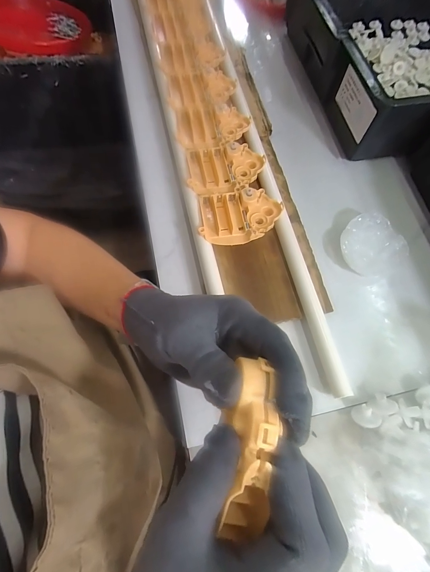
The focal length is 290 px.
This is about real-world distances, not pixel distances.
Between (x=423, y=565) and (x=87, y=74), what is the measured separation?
36.07 inches

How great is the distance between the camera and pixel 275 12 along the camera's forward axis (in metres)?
0.545

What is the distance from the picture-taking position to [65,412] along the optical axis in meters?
0.177

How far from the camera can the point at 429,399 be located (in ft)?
1.018

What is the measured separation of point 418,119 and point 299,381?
0.403 m

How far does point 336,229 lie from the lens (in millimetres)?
394

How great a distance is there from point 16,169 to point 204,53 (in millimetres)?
622

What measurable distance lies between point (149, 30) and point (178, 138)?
9.28 inches

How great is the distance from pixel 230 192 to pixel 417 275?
0.260m

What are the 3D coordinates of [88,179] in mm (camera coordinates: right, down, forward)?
(-366, -309, 841)

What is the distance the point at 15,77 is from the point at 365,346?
2.752 feet

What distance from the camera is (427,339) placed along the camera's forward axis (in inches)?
13.75

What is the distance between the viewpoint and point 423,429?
29.7 centimetres

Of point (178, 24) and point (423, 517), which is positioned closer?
point (423, 517)

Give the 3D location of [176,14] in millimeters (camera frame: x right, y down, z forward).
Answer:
(-61, -434, 464)

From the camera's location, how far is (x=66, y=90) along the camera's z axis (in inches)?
26.10

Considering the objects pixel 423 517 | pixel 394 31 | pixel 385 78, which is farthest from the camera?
pixel 394 31

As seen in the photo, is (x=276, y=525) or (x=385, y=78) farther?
(x=385, y=78)

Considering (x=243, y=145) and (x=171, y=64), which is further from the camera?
(x=171, y=64)

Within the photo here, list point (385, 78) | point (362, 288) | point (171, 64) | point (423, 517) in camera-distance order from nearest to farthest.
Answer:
point (423, 517), point (362, 288), point (171, 64), point (385, 78)

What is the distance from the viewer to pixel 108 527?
0.184 m

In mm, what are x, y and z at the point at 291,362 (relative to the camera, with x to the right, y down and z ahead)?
(41, 41, 156)

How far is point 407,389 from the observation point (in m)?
0.326
